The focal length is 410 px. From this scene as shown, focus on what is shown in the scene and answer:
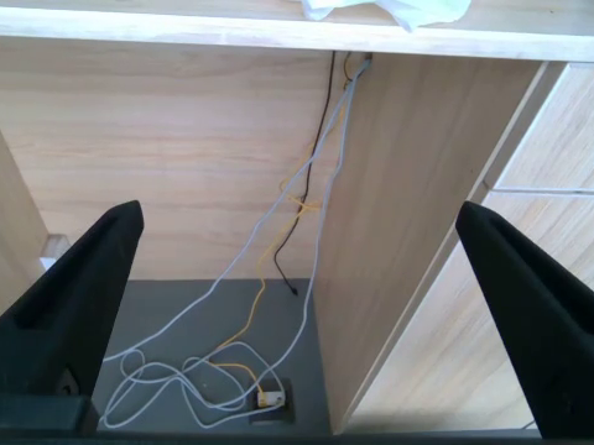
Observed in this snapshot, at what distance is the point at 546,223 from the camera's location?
1.414 ft

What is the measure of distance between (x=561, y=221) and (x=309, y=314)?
81.0 centimetres

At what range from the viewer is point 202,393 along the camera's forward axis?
1.01 m

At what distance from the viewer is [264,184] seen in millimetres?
978

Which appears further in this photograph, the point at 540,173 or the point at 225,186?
the point at 225,186

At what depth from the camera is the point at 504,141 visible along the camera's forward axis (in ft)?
1.25

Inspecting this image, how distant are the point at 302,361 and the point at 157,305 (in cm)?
42.5

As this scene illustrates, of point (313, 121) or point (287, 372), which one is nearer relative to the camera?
point (313, 121)

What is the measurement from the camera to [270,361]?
3.521 ft

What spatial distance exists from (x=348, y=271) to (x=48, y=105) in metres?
0.68

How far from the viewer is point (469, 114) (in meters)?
0.43

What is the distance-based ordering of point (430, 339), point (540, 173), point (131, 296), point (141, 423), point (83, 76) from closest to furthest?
point (540, 173), point (430, 339), point (83, 76), point (141, 423), point (131, 296)

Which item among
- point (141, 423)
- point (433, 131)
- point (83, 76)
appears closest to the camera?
point (433, 131)

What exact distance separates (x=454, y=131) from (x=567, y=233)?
0.15 meters

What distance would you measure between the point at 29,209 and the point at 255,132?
55.3 cm

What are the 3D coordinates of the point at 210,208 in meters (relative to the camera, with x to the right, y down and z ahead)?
(-0.210, -0.033, 1.020)

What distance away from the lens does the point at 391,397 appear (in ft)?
2.47

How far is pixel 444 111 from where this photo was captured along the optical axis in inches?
19.08

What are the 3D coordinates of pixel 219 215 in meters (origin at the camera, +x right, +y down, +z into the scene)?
(-0.193, -0.015, 1.039)

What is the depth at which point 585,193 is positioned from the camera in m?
0.40

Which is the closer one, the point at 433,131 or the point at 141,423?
the point at 433,131

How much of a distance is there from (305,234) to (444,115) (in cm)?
65.3

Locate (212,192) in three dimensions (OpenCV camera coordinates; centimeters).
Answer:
(-20.0, -7.0, 98.3)
